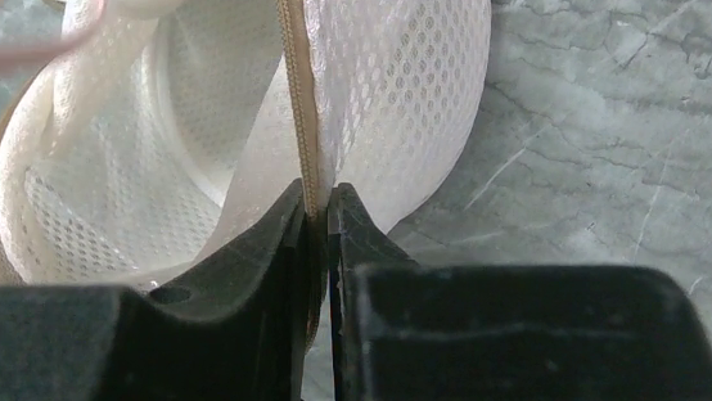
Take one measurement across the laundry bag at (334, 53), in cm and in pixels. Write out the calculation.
Real size ≈ 13.2 cm
Edges: (72, 53), (487, 53)
Size in the image = 487 − 72 = 415 px
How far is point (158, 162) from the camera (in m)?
0.218
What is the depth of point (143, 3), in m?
0.178
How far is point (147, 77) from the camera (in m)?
0.211
